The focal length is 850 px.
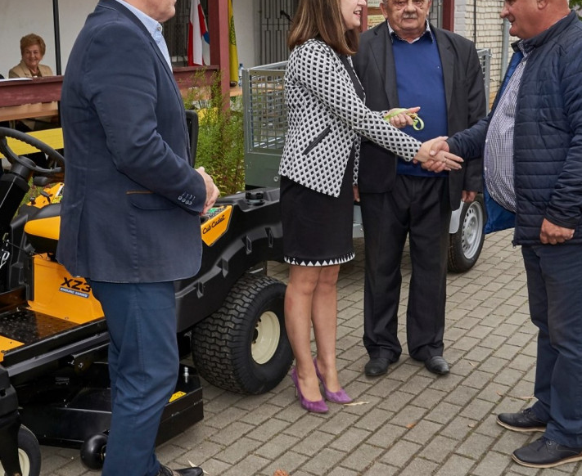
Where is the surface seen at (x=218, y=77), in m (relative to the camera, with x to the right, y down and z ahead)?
(-0.73, -1.61, 8.49)

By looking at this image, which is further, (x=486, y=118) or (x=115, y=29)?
(x=486, y=118)

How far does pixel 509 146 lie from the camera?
3.58 metres

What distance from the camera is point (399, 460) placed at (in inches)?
142

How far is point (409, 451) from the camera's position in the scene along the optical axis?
368 centimetres

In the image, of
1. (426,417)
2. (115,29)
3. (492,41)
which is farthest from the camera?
(492,41)

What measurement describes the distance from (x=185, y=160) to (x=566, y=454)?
204 centimetres

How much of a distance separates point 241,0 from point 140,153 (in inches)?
499

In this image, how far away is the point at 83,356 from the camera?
3423mm

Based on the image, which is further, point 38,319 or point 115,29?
point 38,319

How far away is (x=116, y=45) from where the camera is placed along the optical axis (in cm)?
257

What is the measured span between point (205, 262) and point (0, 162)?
15.6 feet

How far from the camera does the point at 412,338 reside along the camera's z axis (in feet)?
15.1

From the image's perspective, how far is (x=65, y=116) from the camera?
8.89 feet

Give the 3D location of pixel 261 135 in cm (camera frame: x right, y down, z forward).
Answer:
(-22, -75, 619)

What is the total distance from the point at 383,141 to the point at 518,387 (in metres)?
1.51

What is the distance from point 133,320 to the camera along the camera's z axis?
279cm

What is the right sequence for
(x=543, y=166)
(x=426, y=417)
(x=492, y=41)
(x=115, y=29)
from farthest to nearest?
(x=492, y=41)
(x=426, y=417)
(x=543, y=166)
(x=115, y=29)

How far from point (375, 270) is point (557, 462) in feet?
4.54

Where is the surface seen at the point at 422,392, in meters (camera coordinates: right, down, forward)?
(0.66, 0.78, 4.30)

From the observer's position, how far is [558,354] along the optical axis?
356cm

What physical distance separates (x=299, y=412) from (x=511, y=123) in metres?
1.65

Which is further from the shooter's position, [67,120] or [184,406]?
[184,406]
